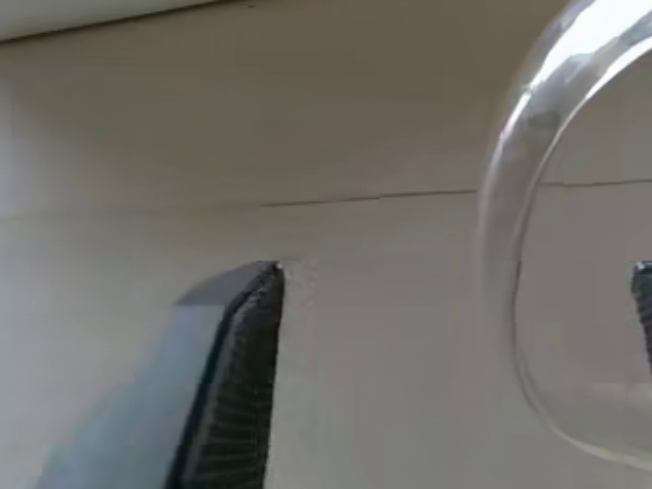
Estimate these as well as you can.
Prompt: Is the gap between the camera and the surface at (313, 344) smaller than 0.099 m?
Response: no

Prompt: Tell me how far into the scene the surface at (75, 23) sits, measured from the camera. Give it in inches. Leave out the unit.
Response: 9.9

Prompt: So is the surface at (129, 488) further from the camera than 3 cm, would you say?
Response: yes

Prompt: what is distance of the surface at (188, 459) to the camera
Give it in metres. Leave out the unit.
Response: 0.063

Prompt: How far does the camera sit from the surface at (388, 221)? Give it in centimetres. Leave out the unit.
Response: 19.0

